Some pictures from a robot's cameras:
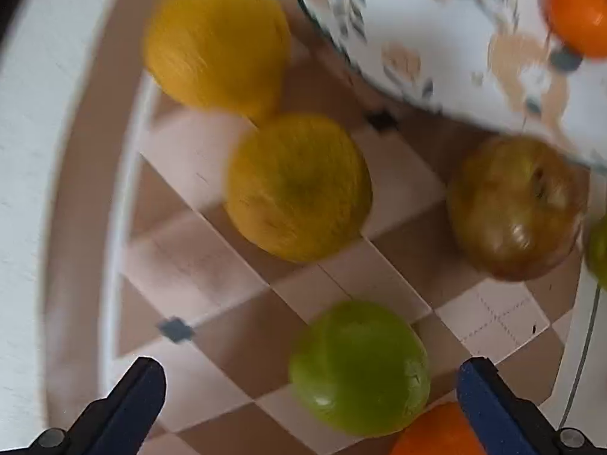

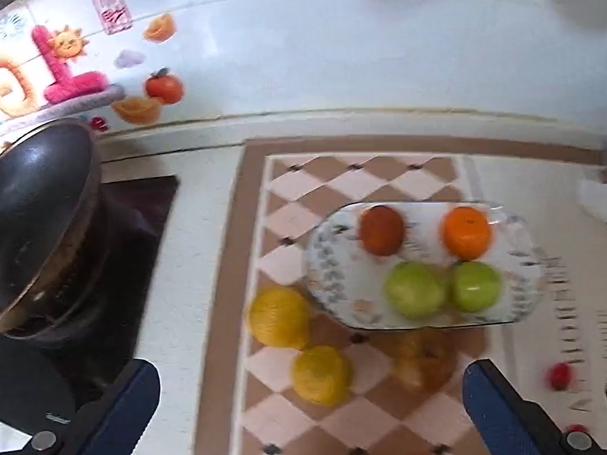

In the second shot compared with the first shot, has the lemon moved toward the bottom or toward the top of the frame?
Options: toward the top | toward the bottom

toward the bottom

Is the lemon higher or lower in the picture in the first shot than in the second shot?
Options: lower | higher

higher

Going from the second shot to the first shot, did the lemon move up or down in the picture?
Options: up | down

up

